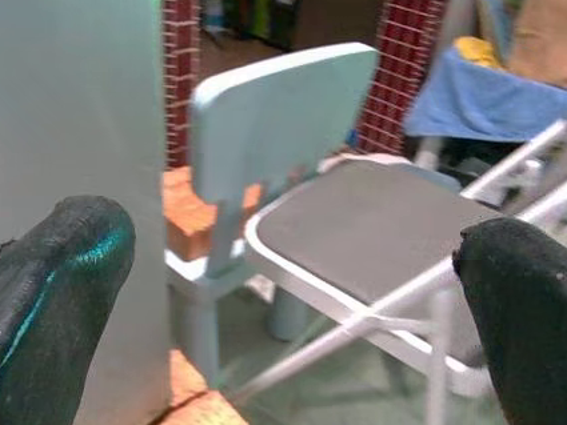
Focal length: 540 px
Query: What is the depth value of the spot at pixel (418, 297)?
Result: 586 mm
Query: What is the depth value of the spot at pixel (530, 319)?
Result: 82 mm
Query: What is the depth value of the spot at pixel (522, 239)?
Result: 90 mm
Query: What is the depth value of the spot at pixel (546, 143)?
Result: 840 mm
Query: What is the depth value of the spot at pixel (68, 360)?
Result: 76 mm
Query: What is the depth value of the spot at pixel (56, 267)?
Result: 72 mm
